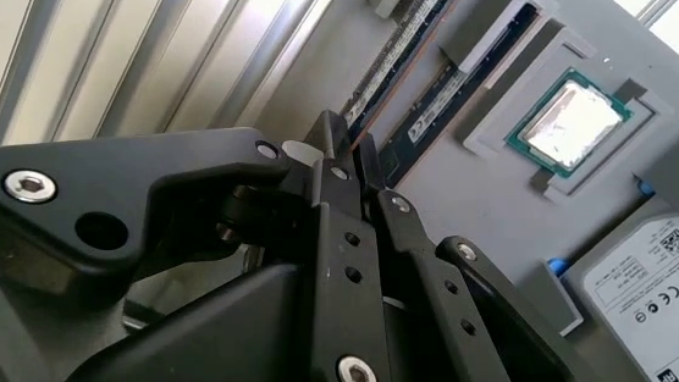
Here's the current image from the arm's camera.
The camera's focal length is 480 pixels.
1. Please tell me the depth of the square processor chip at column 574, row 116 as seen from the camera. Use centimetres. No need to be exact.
about 19 centimetres
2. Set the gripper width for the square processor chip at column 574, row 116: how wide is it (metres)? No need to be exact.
about 0.04 metres
